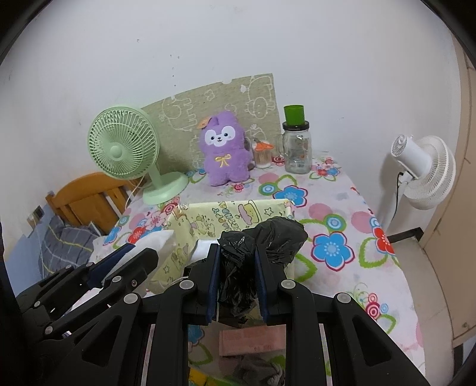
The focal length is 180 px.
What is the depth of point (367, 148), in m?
0.548
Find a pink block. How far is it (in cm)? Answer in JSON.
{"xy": [263, 338], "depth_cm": 18.9}
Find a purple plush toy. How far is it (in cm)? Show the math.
Location: (222, 138)
Edges: (203, 152), (244, 144)
Size in the image = √((244 - 203)² + (152 - 144)²) = 42 px
Real size ≈ 12.0 cm
Depth = focal length · real size / size in the image = 180 · 12.0 / 42 = 51.4 cm
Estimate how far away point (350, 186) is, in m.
0.398
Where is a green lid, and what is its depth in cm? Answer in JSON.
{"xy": [293, 111], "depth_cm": 39.4}
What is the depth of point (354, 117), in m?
0.489
